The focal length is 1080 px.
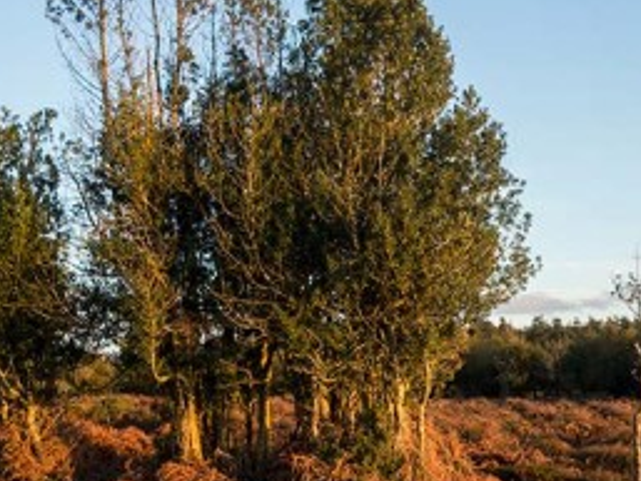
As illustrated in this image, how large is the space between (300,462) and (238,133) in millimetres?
7082

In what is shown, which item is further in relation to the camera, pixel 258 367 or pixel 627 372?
pixel 627 372

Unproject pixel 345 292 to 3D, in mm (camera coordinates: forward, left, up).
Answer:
(22208, -488, -1071)

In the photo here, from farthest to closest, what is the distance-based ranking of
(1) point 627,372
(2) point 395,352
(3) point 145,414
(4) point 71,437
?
(1) point 627,372, (3) point 145,414, (4) point 71,437, (2) point 395,352

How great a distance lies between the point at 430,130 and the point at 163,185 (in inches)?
228

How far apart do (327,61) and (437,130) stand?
2.85m

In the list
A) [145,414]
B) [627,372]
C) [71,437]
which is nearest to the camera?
[71,437]

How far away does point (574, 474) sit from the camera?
2862 cm

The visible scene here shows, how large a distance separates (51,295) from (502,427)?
805 inches

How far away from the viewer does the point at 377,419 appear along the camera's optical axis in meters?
21.9

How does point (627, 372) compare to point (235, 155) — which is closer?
point (235, 155)

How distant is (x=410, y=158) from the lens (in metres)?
22.6

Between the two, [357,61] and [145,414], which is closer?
[357,61]

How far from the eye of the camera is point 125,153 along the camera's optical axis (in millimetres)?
23160

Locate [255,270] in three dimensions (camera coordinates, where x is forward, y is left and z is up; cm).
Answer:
(2274, 137, -63)

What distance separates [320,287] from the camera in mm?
22590

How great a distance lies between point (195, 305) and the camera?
948 inches

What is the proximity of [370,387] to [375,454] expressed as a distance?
1695 mm

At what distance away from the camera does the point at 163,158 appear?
23742 millimetres

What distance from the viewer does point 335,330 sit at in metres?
22.2

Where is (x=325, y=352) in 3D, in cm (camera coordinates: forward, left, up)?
(2259, -9, -233)

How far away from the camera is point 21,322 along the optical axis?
83.3ft

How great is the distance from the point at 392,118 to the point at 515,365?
46.6 metres
